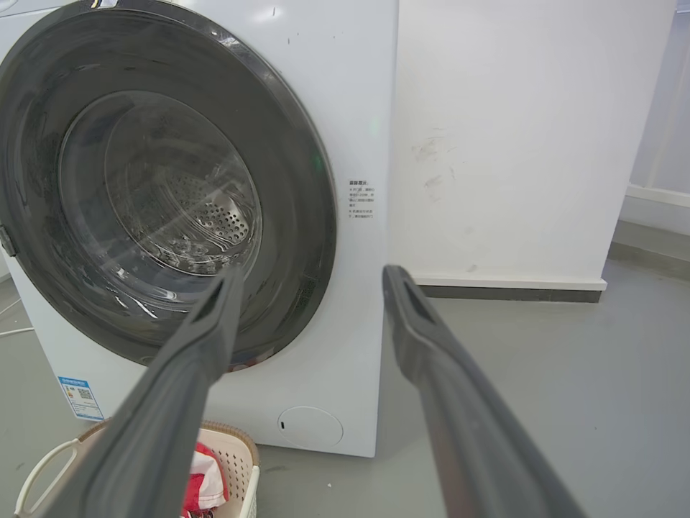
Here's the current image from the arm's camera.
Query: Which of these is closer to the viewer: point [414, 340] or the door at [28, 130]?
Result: Point [414, 340].
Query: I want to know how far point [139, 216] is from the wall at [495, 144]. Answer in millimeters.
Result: 867 mm.
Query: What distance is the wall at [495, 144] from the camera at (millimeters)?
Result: 956 mm.
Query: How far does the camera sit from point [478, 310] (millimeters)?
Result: 1103 mm.
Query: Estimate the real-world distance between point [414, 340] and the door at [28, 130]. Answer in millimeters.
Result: 553 mm.
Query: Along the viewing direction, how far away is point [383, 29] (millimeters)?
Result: 354 mm.
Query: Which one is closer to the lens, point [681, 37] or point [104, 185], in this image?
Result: Point [104, 185].
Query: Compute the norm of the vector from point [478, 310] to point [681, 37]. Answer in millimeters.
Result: 1083 mm.
